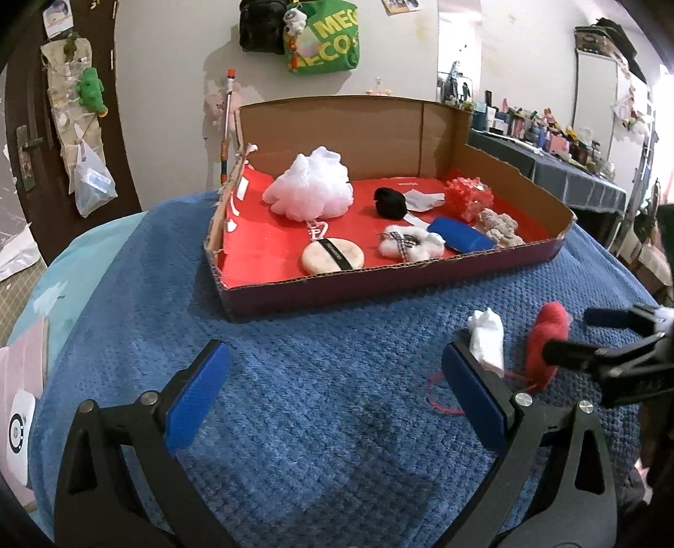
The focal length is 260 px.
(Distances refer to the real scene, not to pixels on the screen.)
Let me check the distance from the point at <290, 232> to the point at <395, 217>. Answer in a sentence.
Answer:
That's roughly 11.9 cm.
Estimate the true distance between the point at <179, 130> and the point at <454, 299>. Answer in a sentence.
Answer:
My estimate is 142.6 cm.
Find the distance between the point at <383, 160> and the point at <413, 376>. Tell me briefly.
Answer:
About 34.0 cm.
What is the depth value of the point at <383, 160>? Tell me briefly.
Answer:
Estimated at 38.7 cm.
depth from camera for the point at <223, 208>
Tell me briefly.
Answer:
Depth: 19.3 cm.
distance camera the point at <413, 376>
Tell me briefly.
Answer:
Roughly 14.8 cm from the viewpoint.
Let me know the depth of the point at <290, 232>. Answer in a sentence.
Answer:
It's about 27.4 cm away.
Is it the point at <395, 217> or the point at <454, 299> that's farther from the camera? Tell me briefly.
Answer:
Probably the point at <395, 217>.
